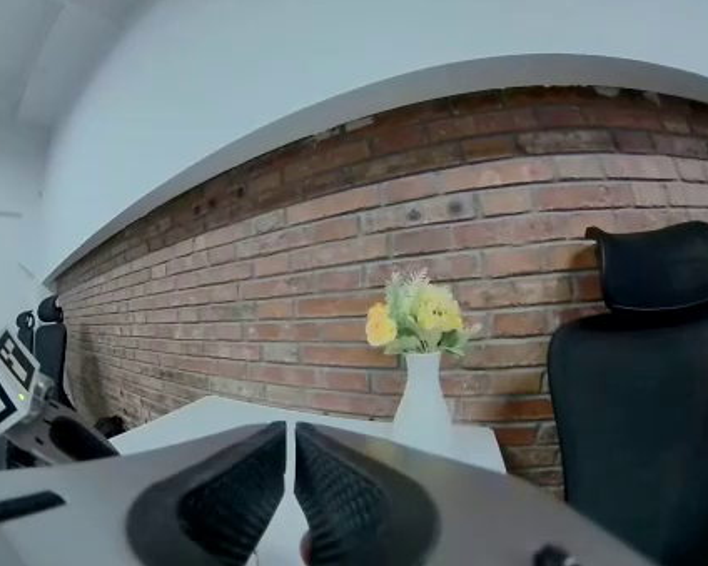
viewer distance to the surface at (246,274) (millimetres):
662
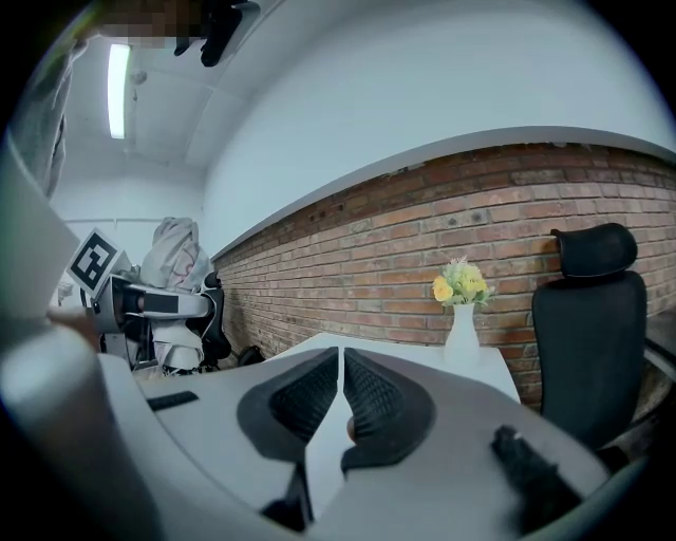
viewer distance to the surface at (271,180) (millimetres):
837
